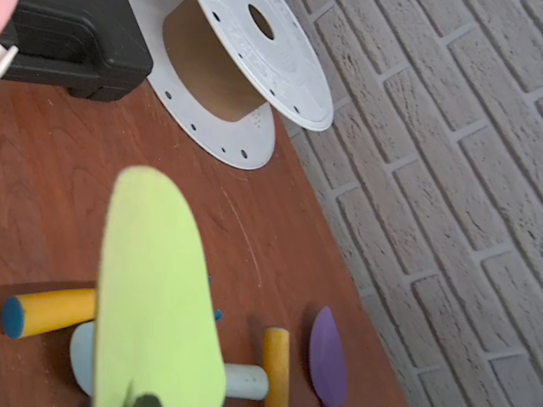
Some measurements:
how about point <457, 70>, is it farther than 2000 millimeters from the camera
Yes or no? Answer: no
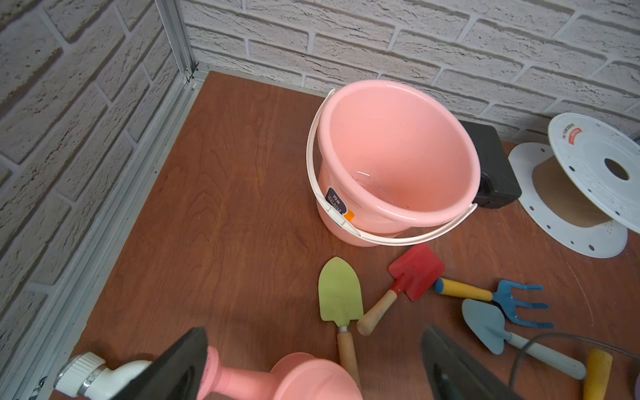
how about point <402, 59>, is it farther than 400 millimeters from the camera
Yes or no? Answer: yes
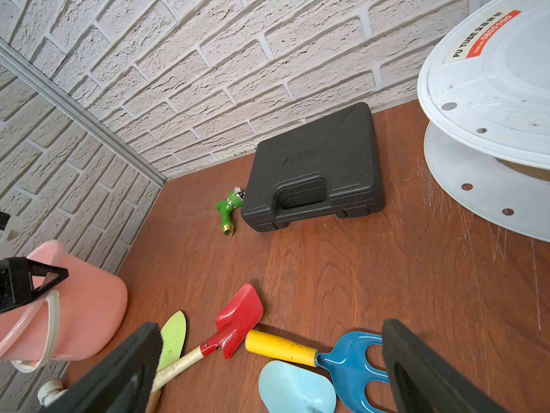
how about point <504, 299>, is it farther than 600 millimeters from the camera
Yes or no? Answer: no
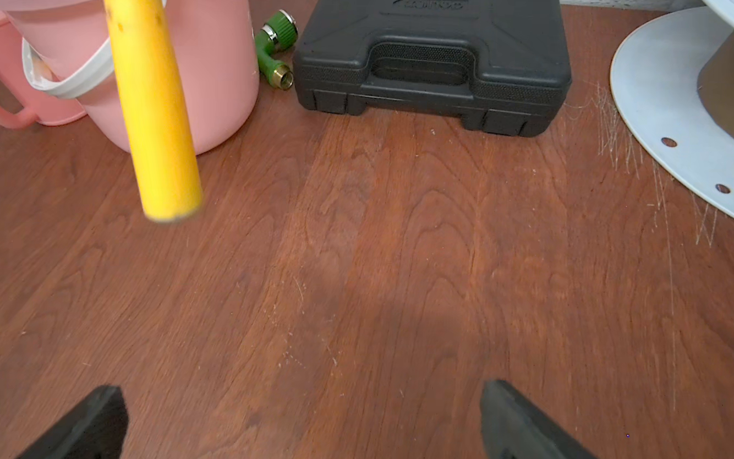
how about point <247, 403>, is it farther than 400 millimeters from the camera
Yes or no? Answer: no
